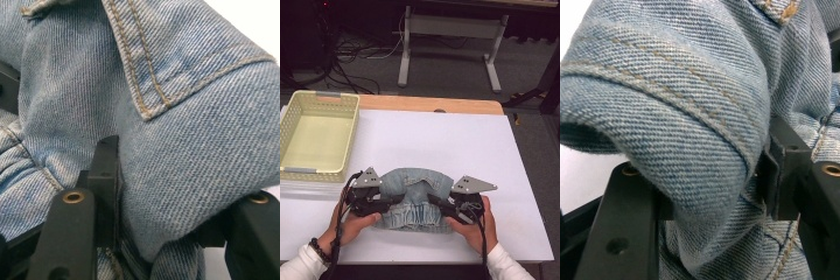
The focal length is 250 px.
In camera coordinates, the denim near (208, 129) has a depth of 6.8 centimeters.
From the lens, the point at (279, 110) is about 6.8 centimeters away.
In this image, the depth of the point at (229, 126) is roughly 6.8 centimeters.
The depth of the point at (192, 143) is 6.9 centimeters.
Between the point at (143, 50) and the denim near (208, 129), the distance is 2.9 centimeters.
The range from the camera to the point at (227, 36) is 7.3 centimeters.
